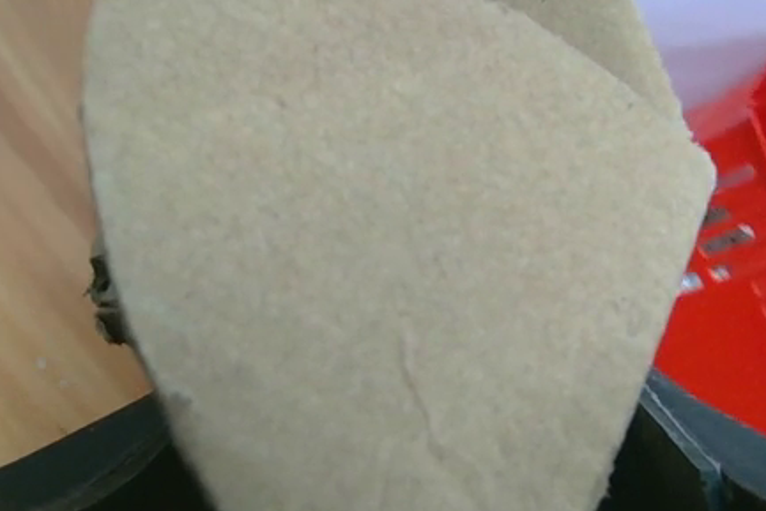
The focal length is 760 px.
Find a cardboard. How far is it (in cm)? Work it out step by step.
Location: (398, 197)
Edge pixels: (101, 218), (634, 403)
Span in pixels = √((634 − 101)² + (403 − 218)²) = 564 px
Real span ≈ 6.3 cm
Distance from the camera = focal length × real span ÷ span in pixels = 760 × 6.3 ÷ 564 = 8.5 cm
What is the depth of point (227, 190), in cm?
8.2
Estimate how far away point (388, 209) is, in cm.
8.7
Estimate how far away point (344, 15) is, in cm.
9.2
